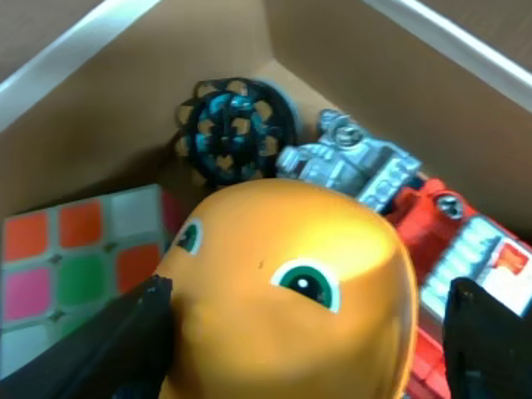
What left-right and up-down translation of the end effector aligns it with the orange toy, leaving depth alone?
left: 0.2 cm; up: 1.1 cm
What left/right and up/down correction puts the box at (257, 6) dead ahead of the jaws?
left: 1.9 cm; up: 3.1 cm
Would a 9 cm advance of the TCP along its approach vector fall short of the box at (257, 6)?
yep
